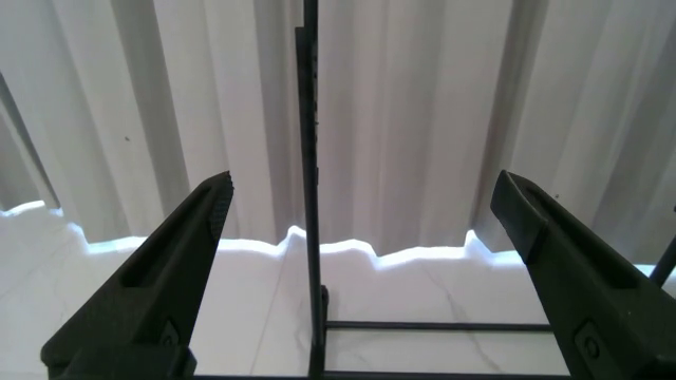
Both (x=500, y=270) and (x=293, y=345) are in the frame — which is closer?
(x=293, y=345)

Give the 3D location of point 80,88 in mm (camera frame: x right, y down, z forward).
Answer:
(-732, -296, 970)

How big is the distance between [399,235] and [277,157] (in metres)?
0.48

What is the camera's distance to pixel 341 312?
3.149 feet

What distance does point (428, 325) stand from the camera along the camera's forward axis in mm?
921

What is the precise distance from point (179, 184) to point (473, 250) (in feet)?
3.37

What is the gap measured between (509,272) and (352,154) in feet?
2.07

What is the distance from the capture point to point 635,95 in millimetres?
885

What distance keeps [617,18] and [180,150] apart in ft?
4.01

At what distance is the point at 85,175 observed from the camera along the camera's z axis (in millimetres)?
1092

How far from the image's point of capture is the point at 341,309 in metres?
0.97

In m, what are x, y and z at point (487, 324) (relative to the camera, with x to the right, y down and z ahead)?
(0.407, 0.361, 0.927)

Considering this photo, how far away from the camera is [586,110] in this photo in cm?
89.9

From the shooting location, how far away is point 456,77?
0.90 meters

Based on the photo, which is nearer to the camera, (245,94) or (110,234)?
(245,94)

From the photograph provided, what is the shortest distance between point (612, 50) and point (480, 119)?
33.0cm

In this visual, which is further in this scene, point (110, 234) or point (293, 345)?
point (110, 234)

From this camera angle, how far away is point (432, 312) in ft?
3.16

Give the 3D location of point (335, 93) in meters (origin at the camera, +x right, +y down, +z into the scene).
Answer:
(-0.004, -0.273, 0.955)

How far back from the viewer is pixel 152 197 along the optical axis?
116.3cm

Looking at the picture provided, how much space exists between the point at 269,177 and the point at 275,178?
0.102ft
